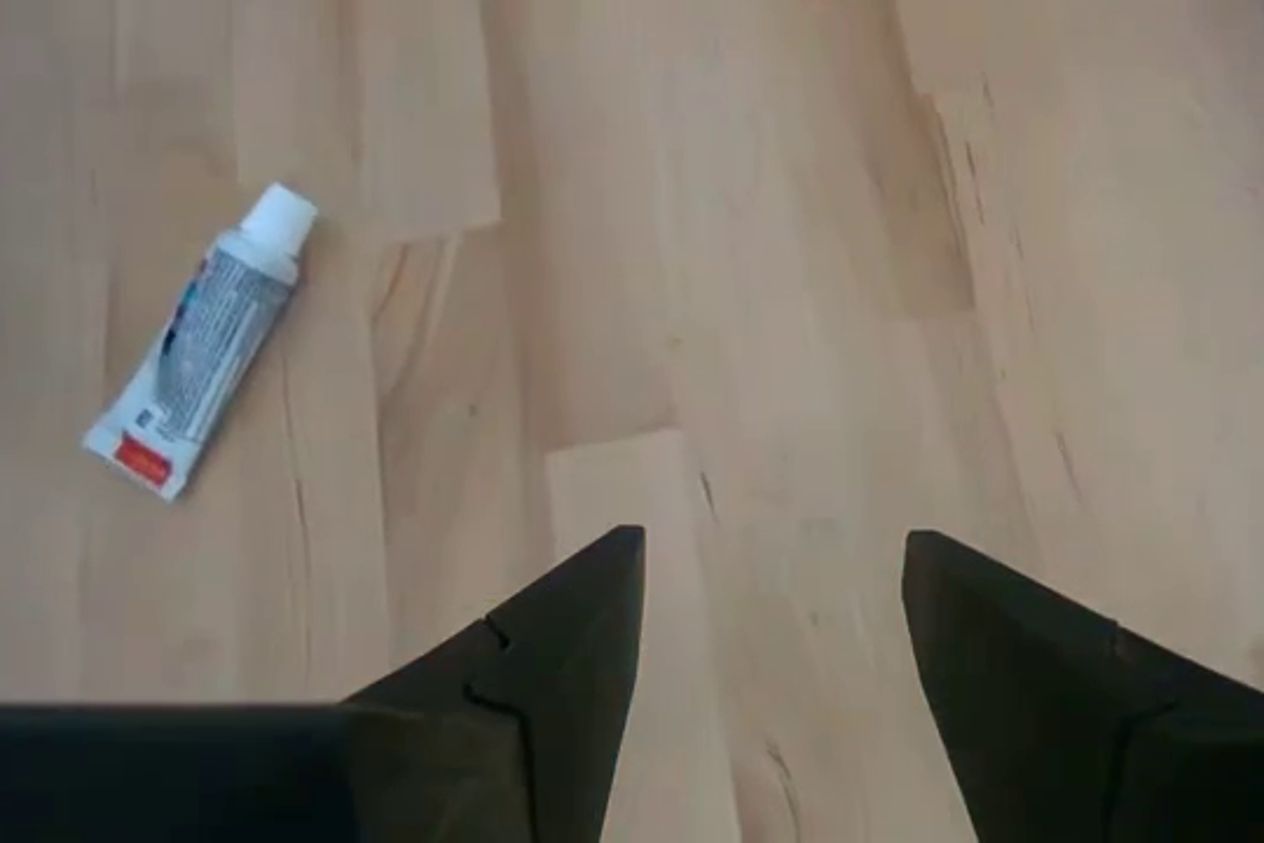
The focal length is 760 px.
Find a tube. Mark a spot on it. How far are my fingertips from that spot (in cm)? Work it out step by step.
Where the fingertips would meet: at (791, 557), depth ≈ 10.9 cm
Tube: at (200, 340), depth ≈ 23.0 cm
Forward = object depth - fingertip depth = 23.0 - 10.9 = 12.1 cm
Right of the fingertips ≈ -16.9 cm
Down from the fingertips ≈ -4.5 cm
Total distance = √(forward² + right² + down²) = √(12.1² + (-16.9)² + (-4.5)²) = 21.3 cm
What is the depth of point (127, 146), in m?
0.268
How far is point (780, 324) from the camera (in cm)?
22.8
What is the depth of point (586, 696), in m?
0.076
